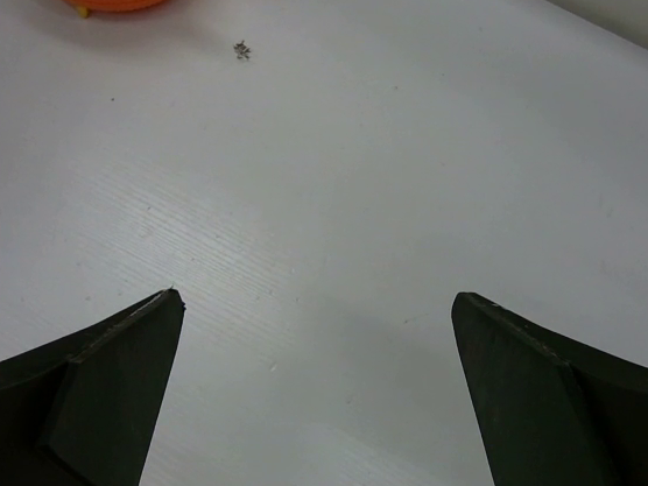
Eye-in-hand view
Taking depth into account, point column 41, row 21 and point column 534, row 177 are forty-four centimetres apart.
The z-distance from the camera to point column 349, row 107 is thirty-nine centimetres.
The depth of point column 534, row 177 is thirty-nine centimetres.
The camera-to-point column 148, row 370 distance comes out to twelve centimetres.
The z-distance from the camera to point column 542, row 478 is nine centimetres.
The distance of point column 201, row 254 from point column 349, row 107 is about eighteen centimetres.
